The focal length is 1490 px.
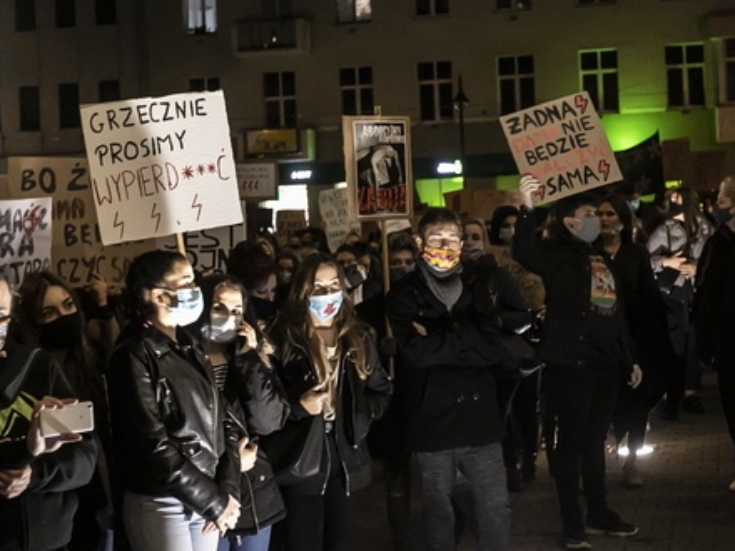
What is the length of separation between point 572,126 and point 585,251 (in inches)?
113

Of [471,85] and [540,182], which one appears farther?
[471,85]

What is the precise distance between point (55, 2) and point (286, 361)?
4918 cm

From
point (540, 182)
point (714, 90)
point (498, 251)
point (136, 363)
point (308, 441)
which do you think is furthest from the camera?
point (714, 90)

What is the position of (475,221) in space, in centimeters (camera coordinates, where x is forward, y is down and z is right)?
(1447, -53, 105)

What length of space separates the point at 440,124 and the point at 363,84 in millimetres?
3299

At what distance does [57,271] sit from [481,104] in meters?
38.4

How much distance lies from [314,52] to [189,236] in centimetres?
3734

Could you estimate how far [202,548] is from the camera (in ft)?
20.1

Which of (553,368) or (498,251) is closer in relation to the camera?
(553,368)

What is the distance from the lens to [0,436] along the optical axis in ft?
17.0

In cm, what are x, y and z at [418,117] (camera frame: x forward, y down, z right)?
(4942, -526, 170)

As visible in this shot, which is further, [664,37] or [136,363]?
[664,37]

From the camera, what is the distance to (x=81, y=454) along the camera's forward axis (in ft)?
17.5

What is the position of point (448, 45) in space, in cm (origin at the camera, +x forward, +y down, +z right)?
(4905, -761, 268)

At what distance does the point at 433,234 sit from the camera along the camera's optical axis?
813 cm

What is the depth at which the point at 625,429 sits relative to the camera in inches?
461

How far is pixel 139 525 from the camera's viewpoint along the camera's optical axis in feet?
19.7

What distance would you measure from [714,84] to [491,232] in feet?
107

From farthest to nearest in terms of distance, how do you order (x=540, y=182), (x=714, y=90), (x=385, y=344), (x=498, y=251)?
(x=714, y=90), (x=498, y=251), (x=540, y=182), (x=385, y=344)

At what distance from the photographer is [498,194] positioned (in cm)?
2907

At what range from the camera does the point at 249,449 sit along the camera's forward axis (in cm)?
651

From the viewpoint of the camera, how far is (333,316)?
293 inches
